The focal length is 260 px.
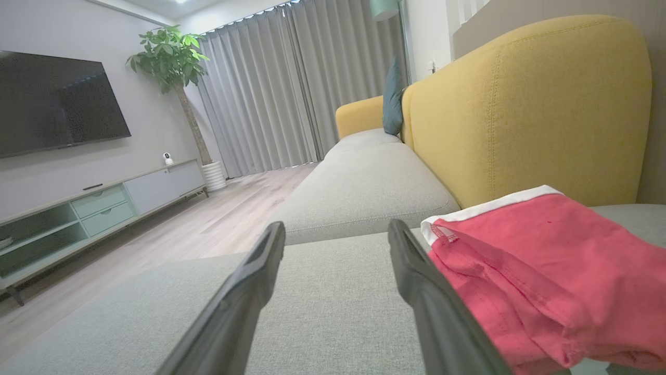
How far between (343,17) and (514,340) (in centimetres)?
398.6

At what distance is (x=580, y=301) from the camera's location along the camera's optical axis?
15.1 centimetres

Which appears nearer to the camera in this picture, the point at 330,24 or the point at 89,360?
the point at 89,360

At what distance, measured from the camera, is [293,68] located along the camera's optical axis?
3532mm

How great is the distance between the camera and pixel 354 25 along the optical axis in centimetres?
325.4

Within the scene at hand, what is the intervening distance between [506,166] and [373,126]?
240.2cm

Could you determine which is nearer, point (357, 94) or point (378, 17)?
point (378, 17)

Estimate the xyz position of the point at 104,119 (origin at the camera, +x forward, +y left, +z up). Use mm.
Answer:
(2303, 2122, 830)

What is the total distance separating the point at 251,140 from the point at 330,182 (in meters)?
3.458

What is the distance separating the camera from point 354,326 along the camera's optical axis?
0.870ft

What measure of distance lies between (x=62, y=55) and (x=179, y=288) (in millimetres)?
3010

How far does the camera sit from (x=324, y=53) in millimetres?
3416

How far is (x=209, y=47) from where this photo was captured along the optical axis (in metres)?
3.609

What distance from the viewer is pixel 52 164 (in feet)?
6.297

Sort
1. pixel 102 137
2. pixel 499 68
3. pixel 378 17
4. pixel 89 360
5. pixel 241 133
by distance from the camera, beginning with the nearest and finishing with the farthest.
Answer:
1. pixel 89 360
2. pixel 499 68
3. pixel 102 137
4. pixel 378 17
5. pixel 241 133

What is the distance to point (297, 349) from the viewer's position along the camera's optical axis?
10.11 inches

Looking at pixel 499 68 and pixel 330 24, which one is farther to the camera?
pixel 330 24

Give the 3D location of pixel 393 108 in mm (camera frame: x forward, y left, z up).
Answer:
(1743, -406, 683)

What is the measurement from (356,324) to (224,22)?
4.428m

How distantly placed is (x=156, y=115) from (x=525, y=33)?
3551 mm

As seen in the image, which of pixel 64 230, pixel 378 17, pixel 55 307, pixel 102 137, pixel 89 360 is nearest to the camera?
pixel 89 360

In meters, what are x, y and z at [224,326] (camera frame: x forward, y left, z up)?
(0.061, 0.026, -0.029)

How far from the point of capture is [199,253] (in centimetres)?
156.1
